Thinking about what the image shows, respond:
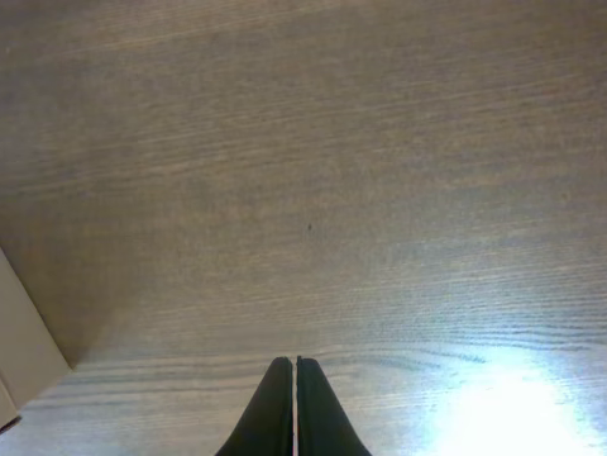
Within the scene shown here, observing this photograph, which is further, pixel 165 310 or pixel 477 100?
pixel 165 310

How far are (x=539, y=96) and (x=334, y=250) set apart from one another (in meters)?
0.18

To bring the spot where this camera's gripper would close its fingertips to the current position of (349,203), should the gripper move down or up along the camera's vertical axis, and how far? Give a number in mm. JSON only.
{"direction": "up", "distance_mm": 53}

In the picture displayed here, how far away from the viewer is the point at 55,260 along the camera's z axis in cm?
32.2

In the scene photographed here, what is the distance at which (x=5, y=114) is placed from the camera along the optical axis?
315 millimetres

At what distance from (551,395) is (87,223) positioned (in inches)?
15.06

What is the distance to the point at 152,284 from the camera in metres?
0.32

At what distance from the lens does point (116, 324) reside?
324 mm

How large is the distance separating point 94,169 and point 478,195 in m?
0.29

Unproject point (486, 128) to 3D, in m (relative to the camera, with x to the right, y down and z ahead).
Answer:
(0.133, -0.072, 0.300)

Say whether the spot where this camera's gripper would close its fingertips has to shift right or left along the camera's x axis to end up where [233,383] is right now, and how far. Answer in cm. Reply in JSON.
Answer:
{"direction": "left", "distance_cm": 5.4}

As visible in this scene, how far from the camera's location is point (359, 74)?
30.1 centimetres

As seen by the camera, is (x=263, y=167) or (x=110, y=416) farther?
(x=110, y=416)

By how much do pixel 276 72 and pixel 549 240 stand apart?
0.24 metres

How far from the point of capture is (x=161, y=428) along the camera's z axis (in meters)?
0.33

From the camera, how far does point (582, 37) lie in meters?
0.29

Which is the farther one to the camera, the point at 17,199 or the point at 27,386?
the point at 17,199

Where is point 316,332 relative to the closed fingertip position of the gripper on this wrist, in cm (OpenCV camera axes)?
(1.2, 4.6, 22.3)

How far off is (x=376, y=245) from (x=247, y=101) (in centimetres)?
14.4

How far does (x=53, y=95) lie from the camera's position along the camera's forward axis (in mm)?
312

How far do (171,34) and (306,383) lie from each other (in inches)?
11.89

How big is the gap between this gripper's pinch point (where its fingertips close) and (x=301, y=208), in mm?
221

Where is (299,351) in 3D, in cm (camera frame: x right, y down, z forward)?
(-0.4, 9.6, 31.9)

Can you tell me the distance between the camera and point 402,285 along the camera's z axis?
31.2 centimetres

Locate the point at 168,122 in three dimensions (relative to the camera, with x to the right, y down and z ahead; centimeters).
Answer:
(-10.3, -8.0, 31.0)
